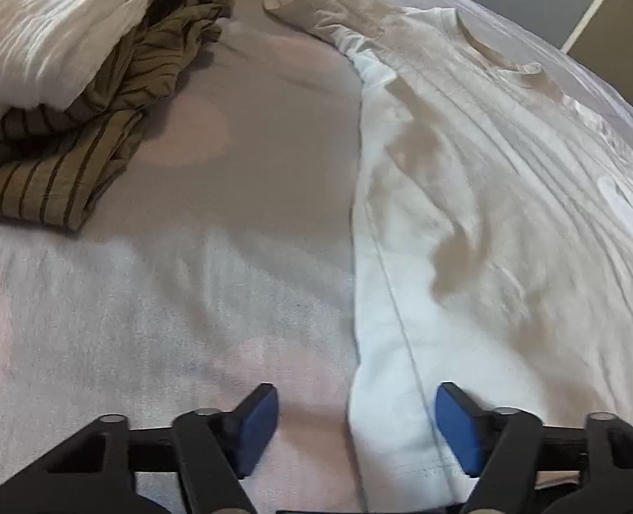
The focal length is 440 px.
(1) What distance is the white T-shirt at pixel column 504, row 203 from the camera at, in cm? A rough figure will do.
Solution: About 31cm from the camera.
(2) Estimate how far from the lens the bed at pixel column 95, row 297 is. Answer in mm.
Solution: It's roughly 164mm from the lens.
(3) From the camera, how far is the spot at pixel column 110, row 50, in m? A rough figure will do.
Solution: The depth is 0.17m.
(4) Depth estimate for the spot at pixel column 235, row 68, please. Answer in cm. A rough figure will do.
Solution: Roughly 31cm.
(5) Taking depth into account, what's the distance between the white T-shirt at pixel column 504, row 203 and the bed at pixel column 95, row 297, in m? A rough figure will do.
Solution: I'd say 0.29m.
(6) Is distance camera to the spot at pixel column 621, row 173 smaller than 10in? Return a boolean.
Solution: False
